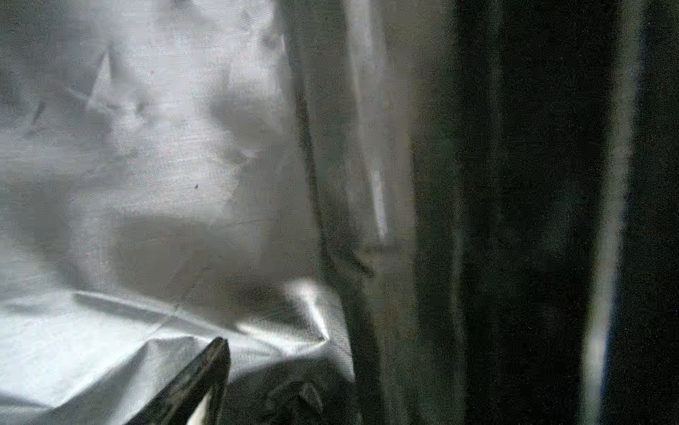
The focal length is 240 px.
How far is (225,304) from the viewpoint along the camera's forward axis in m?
0.12

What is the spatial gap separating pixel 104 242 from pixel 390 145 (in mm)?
136

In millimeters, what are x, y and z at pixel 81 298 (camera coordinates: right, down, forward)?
(-111, 36, 107)

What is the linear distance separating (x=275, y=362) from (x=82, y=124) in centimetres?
13.2

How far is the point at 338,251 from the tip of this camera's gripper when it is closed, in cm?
4.1

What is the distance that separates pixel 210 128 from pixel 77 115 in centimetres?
5.1

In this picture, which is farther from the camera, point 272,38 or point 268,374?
point 268,374

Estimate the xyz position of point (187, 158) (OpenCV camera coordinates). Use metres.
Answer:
(-0.062, -0.022, 0.104)

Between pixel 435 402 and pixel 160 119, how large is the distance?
0.482ft

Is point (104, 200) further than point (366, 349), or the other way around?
point (366, 349)

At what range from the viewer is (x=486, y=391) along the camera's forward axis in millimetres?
145

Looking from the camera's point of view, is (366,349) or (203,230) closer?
(203,230)

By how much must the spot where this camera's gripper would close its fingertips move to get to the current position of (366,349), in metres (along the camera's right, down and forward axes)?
(0.020, 0.019, 0.036)

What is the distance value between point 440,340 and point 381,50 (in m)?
0.15

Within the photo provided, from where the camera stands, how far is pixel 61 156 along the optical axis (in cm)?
9.8

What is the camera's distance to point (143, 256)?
10.8 centimetres

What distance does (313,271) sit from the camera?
0.12 m

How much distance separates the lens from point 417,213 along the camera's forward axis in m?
0.12

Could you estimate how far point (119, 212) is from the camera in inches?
4.09

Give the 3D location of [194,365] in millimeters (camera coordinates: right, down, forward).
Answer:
(-44, 46, 78)

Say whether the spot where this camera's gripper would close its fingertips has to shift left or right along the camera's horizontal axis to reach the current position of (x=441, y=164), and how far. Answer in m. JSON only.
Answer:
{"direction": "right", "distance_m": 0.057}

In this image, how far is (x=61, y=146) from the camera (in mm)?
97

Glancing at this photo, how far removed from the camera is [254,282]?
11.7 centimetres

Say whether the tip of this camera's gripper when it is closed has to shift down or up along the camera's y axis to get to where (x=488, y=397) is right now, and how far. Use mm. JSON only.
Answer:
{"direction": "down", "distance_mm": 55}

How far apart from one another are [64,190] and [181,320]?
72 mm
